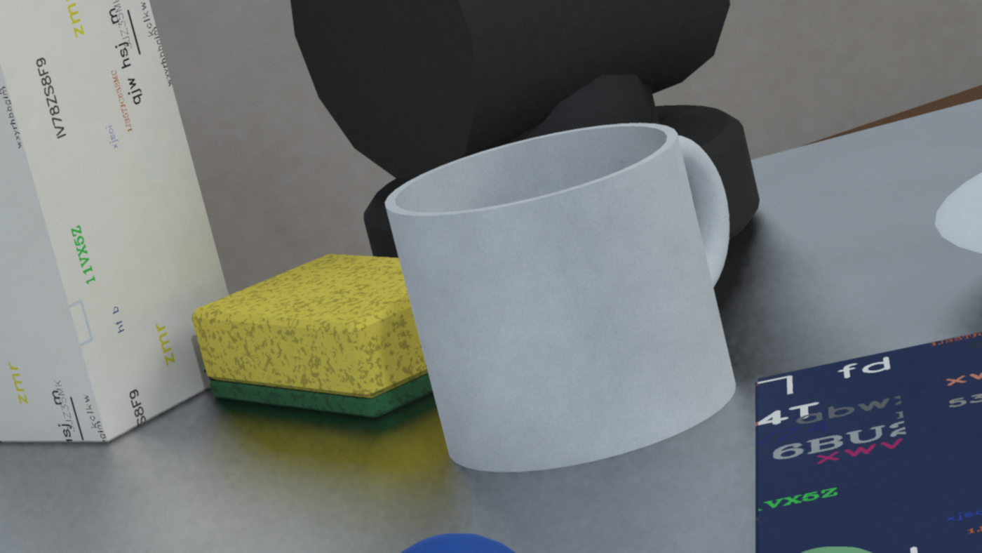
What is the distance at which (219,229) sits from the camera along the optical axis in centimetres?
384.2

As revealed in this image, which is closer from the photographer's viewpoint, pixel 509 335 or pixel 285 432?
pixel 509 335

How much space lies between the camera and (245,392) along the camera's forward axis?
3.330 ft

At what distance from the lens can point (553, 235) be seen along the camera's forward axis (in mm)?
851

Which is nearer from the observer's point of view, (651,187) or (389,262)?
(651,187)

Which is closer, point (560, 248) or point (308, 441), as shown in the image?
point (560, 248)

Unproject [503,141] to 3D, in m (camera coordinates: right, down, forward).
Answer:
(0.004, -0.046, 1.052)

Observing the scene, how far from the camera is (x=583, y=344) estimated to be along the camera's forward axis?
0.858 metres

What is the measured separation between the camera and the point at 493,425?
0.872 m

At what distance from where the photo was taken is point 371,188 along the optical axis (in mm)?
3913

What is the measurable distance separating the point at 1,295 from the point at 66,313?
30 millimetres

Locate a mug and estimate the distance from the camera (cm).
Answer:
(568,294), 85.4 cm

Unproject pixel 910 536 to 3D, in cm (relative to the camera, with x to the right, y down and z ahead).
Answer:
(9.4, 5.9, 70.3)

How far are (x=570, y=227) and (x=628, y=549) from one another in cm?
10.4

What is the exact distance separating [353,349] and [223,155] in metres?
2.894

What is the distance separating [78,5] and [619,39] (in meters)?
0.183

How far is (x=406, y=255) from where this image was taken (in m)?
0.878

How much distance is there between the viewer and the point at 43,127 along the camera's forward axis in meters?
0.993
